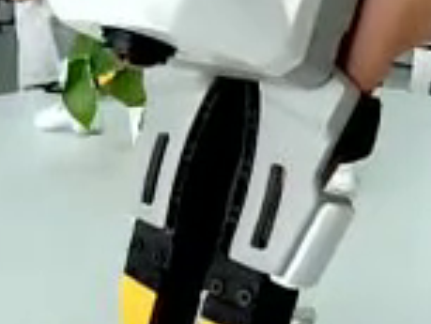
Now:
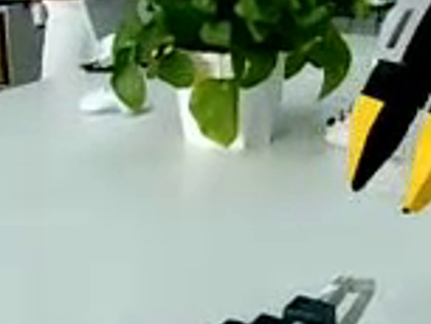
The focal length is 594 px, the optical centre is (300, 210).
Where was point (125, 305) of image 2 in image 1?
[42, 312]
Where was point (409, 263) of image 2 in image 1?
[355, 296]
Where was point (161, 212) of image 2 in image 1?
[100, 229]
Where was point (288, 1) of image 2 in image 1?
hidden
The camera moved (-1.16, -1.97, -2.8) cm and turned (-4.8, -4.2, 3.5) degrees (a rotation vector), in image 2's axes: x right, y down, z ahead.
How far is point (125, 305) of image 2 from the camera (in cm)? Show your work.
In image 1: (42, 312)
Lens distortion: too large to triangulate
Estimated depth ≈ 43.4 cm
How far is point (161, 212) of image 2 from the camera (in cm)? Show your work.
In image 1: (100, 229)
Lens distortion: too large to triangulate
Estimated depth ≈ 59.6 cm
